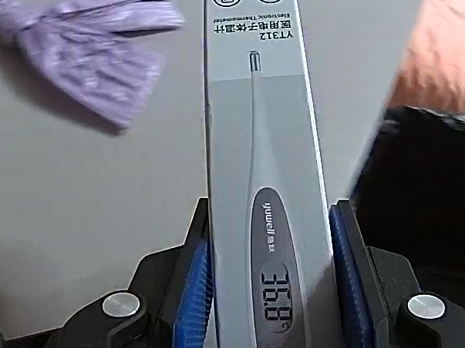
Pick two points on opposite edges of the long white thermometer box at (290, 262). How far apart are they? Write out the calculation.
Physical span ≈ 2.6 cm
Opposite edges: (213, 270), (332, 258)
Span in the image = √((332 − 213)² + (270 − 258)²) = 120 px
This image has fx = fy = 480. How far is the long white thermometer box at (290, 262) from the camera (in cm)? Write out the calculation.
Distance = focal length × physical span ÷ span in the image = 480 × 2.6 ÷ 120 = 10.4 cm
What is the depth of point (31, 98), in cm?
25.4
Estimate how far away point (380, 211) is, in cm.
51.1
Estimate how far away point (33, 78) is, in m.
0.266
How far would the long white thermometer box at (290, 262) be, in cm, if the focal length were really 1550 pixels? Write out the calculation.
Distance = focal length × physical span ÷ span in the image = 1550 × 2.6 ÷ 120 = 33.6 cm
